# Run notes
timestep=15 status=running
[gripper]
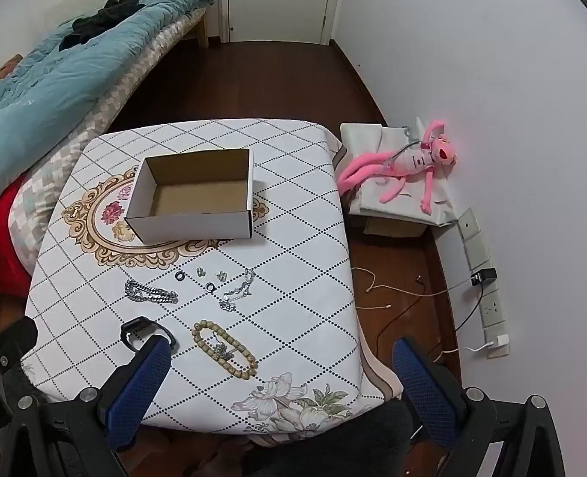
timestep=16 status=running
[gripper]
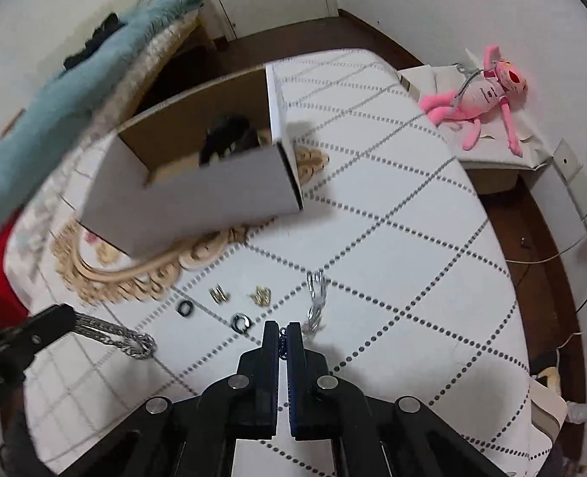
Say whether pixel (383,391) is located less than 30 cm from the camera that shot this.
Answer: Yes.
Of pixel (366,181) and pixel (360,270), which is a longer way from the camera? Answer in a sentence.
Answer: Pixel (366,181), it's more distant.
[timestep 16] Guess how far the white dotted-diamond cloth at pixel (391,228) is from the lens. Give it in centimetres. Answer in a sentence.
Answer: The camera is 17.8 cm from the white dotted-diamond cloth at pixel (391,228).
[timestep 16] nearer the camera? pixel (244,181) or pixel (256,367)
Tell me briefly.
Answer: Going with pixel (256,367).
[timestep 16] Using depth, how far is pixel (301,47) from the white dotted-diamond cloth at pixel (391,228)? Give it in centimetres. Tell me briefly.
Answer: 162.6 cm
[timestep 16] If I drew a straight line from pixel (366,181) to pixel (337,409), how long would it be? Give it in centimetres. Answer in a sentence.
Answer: That's roughly 17.5 cm.
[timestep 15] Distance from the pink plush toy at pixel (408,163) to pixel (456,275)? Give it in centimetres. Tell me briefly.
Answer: Best guess: 39.5 cm.
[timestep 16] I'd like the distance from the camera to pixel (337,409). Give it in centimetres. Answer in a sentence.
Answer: Its depth is about 5.8 cm.
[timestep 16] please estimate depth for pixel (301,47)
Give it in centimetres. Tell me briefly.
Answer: Somewhere near 130.9 cm.
